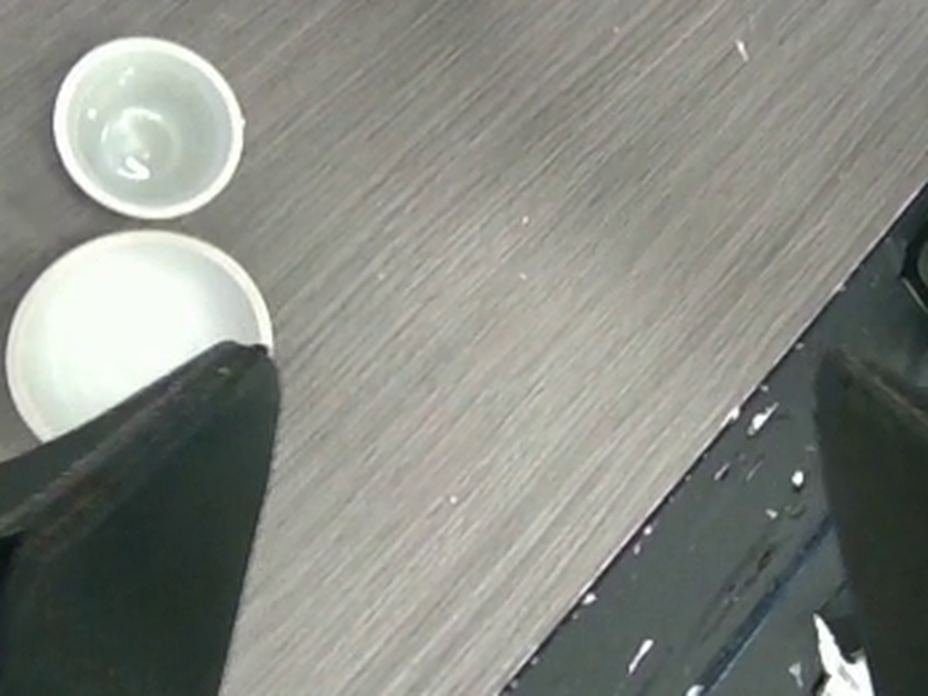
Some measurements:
Distance from the fingertips to the small white round dish at (x=129, y=305): 17.0 cm.
